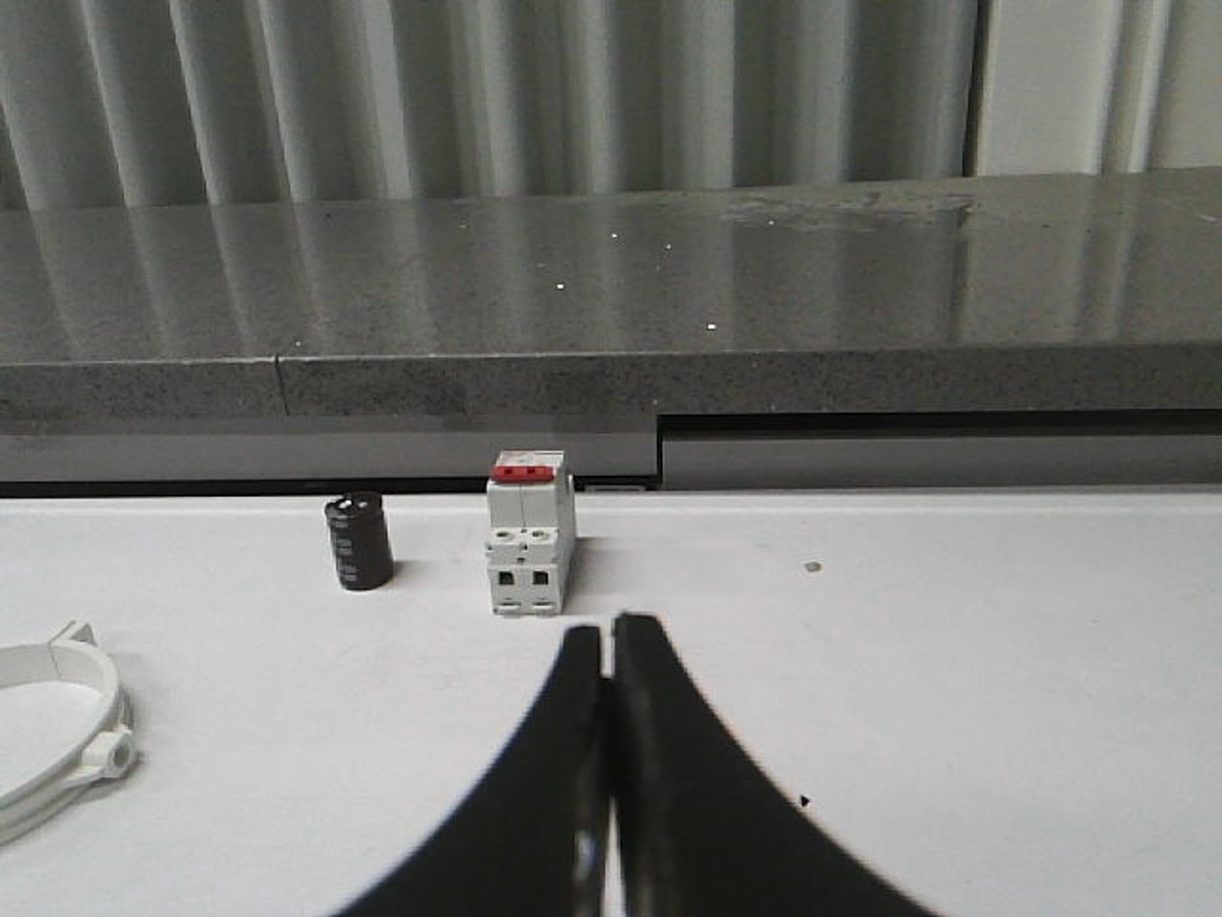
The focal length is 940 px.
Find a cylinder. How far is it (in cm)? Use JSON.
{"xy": [354, 516], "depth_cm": 49.3}
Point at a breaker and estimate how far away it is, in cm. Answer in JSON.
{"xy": [531, 535], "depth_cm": 46.9}
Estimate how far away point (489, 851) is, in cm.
6.8
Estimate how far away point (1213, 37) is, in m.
1.062
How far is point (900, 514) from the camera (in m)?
0.562
